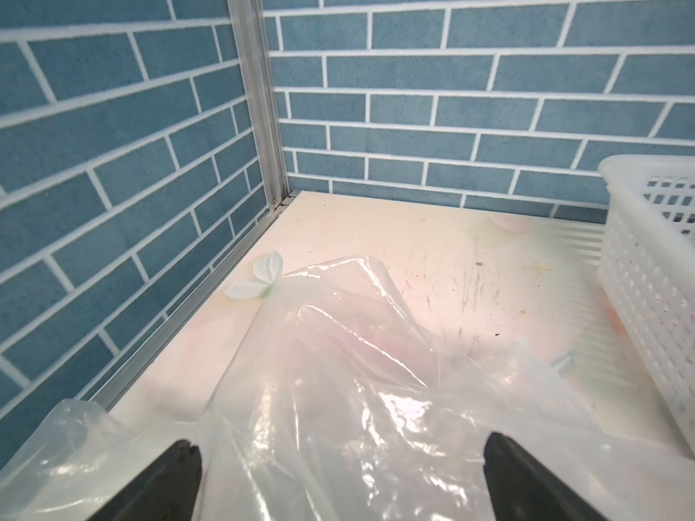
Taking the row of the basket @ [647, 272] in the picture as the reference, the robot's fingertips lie below it.
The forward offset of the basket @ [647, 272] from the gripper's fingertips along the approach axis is 13.3 centimeters.
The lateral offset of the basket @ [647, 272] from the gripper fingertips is 22.4 centimeters to the right.
